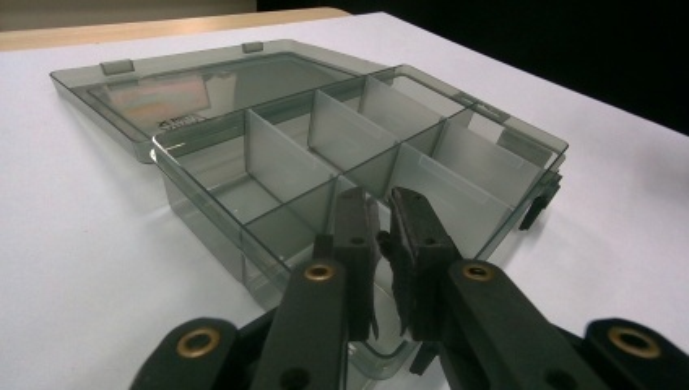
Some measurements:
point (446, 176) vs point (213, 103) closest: Point (446, 176)
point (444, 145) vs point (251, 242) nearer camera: Point (251, 242)
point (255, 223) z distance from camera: 12.3 cm
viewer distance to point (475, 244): 17.0 cm
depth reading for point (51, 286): 13.2 cm
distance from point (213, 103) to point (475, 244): 19.7 cm
